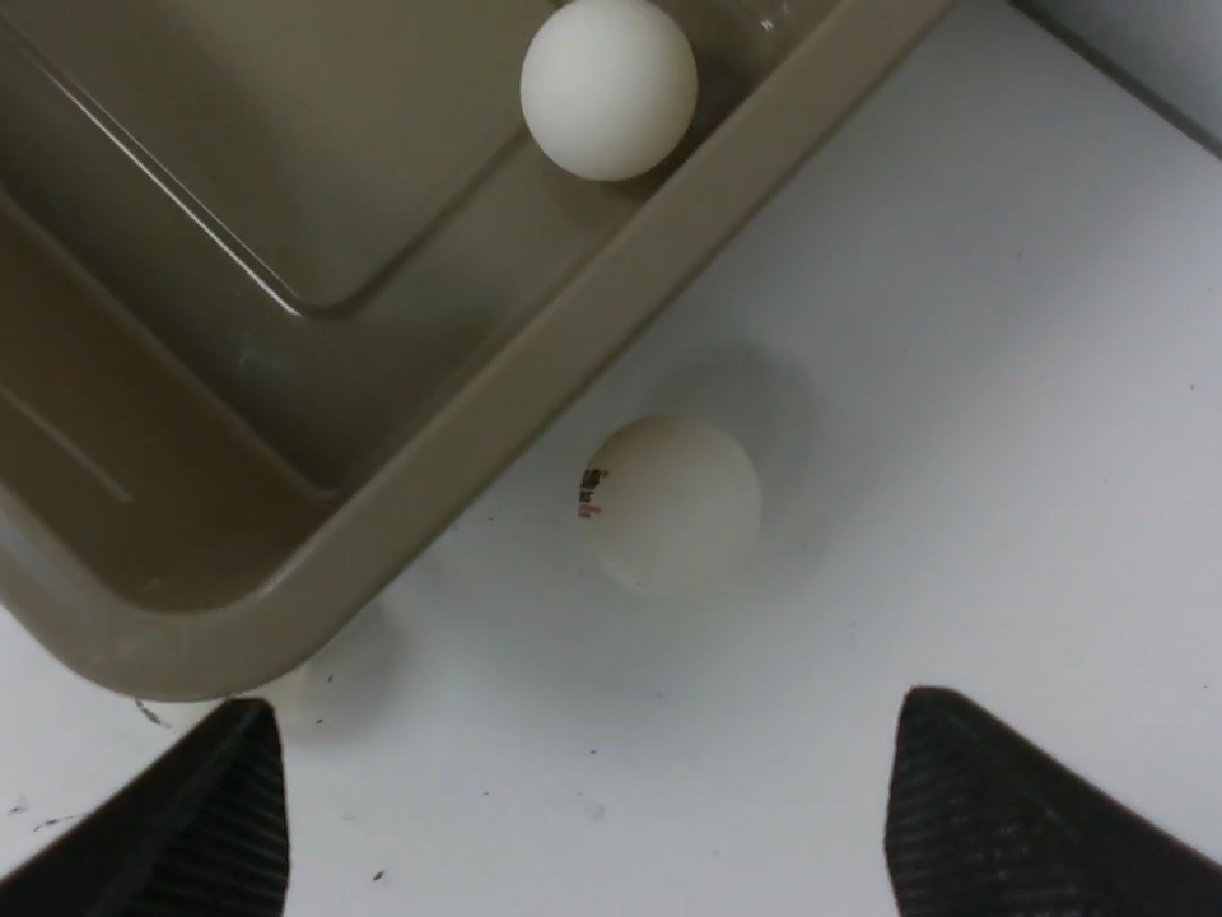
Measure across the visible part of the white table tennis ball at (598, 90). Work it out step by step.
Actual span ≈ 3.8 cm
Endpoints: (521, 90), (696, 90)
Span in pixels = 696 - 521 = 175 px
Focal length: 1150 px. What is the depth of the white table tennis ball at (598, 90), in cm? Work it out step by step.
Depth = focal length × actual span / span in pixels = 1150 × 3.8 / 175 = 25.0 cm
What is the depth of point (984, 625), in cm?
26.8
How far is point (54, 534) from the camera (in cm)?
18.8
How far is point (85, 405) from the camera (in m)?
0.233
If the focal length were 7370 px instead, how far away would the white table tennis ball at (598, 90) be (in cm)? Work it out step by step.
Depth = focal length × actual span / span in pixels = 7370 × 3.8 / 175 = 160.0 cm
